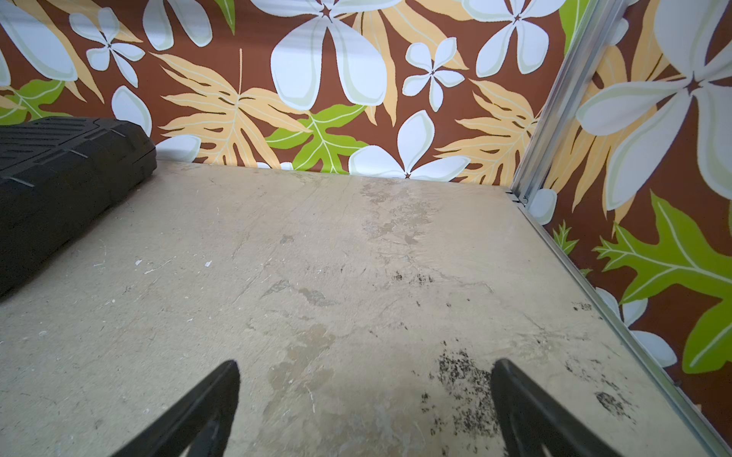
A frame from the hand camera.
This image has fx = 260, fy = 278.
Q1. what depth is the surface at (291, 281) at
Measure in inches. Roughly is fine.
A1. roughly 11 in

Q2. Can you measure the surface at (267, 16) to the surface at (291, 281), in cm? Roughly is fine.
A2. roughly 36 cm

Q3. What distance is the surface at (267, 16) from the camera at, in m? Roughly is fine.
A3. roughly 0.38 m

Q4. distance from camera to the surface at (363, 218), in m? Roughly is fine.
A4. roughly 0.36 m

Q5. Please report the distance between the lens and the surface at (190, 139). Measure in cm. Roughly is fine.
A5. roughly 48 cm

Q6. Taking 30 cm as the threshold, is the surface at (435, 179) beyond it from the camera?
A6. yes

